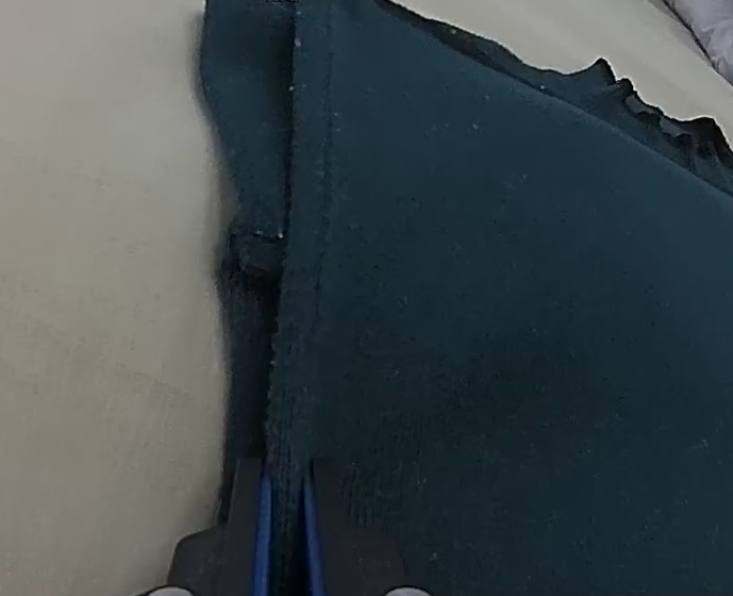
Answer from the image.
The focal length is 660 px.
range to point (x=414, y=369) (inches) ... 6.1
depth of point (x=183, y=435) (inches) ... 4.9
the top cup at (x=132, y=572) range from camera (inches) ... No top cup in this image
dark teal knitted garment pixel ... (x=546, y=338)
